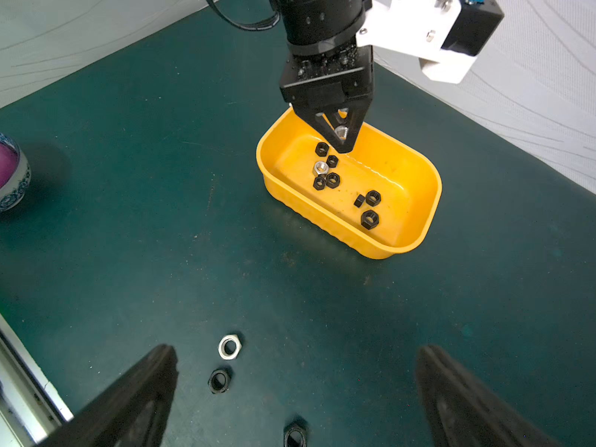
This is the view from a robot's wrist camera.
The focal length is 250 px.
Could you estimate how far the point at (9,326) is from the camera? ~27.5 centimetres.
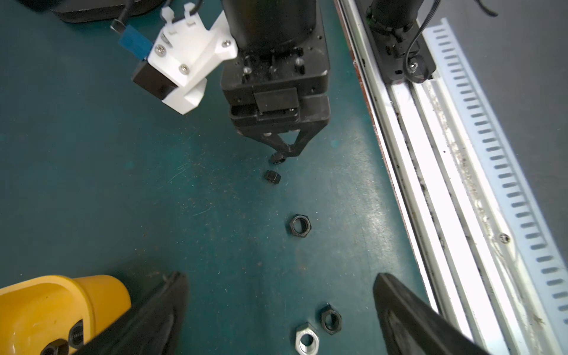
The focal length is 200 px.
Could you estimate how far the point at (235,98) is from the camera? ~12.8 centimetres.
